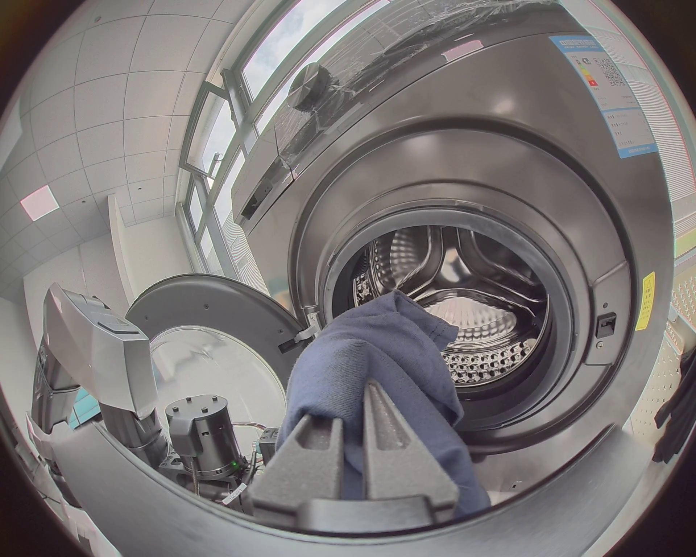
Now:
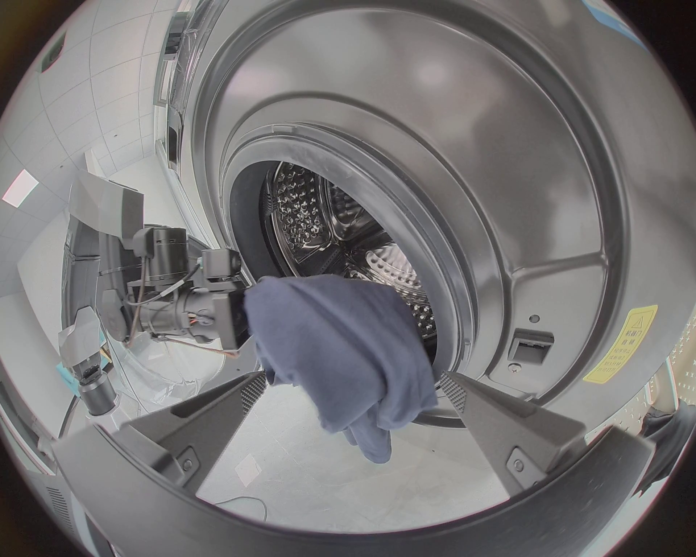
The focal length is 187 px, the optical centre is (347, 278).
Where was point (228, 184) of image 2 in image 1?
[359, 242]
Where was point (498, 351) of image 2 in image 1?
[590, 336]
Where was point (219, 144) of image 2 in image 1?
[350, 203]
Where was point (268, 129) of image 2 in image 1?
[444, 201]
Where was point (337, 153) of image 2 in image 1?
[510, 227]
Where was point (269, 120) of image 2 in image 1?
[444, 195]
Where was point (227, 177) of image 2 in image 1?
[361, 235]
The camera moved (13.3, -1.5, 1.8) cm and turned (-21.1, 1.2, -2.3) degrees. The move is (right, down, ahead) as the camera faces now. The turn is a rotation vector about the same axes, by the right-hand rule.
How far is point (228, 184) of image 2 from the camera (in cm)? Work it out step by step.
Same point in image 1: (359, 242)
Lens distortion: too large to triangulate
Depth ≈ 15.8 cm
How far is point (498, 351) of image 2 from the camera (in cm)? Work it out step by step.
Same point in image 1: (590, 336)
Lens distortion: too large to triangulate
Depth ≈ 8.7 cm
